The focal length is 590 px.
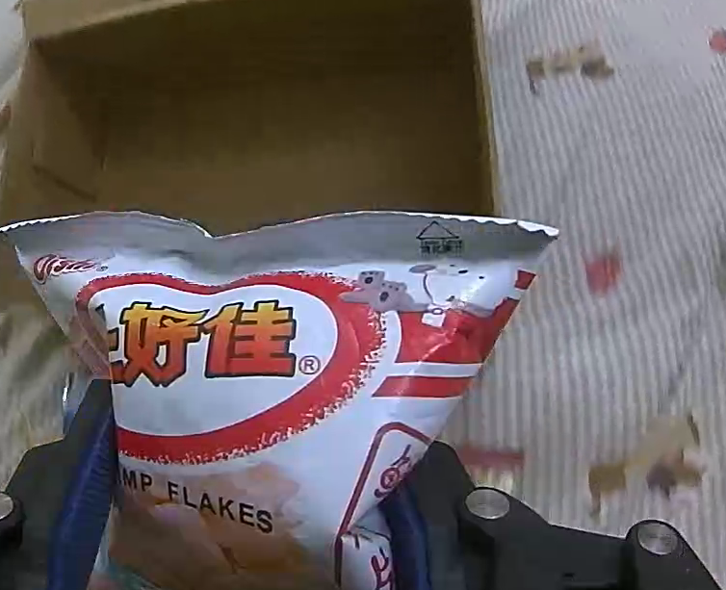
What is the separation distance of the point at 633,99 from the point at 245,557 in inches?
15.41

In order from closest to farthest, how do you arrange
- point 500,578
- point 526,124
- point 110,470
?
point 500,578 → point 110,470 → point 526,124

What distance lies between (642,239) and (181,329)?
31.0 centimetres

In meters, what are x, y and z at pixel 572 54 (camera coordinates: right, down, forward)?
(0.165, -0.174, 0.403)

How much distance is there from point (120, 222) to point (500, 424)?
23.6 centimetres

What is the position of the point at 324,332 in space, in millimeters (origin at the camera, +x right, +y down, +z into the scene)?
(-6, 6, 92)

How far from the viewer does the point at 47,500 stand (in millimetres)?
73

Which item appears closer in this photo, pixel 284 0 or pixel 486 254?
pixel 486 254

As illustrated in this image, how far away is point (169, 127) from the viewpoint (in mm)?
396

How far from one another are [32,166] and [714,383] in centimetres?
41.8

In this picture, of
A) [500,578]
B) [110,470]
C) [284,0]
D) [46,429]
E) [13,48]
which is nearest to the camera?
[500,578]

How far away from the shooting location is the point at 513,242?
0.10 metres

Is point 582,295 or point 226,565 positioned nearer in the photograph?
point 226,565

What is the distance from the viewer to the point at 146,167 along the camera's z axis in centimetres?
39.4

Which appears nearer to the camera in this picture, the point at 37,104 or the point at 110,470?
the point at 110,470

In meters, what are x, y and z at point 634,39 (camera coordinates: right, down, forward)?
(0.217, -0.184, 0.391)

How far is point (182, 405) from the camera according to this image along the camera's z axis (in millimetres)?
89

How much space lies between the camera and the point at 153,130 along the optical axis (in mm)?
398

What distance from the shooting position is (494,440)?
29.2 cm

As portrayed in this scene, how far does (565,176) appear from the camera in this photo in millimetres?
360

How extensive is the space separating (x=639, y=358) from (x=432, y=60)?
21.5cm

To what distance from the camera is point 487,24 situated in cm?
44.0

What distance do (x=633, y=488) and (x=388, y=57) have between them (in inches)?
11.17
